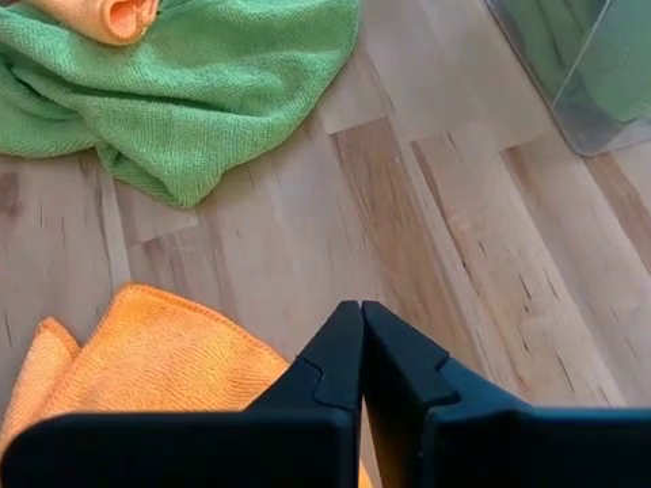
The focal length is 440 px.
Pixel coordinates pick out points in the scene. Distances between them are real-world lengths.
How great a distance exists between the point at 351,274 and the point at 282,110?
0.10 meters

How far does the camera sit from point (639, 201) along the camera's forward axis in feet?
0.81

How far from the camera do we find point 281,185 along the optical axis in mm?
259

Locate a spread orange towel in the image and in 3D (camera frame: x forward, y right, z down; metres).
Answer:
(139,373), at (0.209, -0.089, 0.062)

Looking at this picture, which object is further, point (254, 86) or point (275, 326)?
point (254, 86)

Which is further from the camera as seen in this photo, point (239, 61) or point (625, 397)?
point (239, 61)

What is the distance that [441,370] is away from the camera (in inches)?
2.75

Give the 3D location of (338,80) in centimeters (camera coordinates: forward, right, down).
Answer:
(28.0, 0.8, -10.4)

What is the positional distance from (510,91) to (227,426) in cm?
28.8

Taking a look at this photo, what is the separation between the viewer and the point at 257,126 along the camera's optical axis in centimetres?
24.6

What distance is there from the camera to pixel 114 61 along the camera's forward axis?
243mm

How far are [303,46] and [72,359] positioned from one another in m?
0.22

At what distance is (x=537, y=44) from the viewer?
263mm

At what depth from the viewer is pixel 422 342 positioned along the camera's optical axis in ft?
0.27

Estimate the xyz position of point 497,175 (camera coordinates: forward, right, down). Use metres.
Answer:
(0.255, 0.099, -0.039)

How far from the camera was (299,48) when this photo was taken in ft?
0.88

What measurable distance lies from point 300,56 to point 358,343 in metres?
0.23

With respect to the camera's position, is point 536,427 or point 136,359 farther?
point 136,359
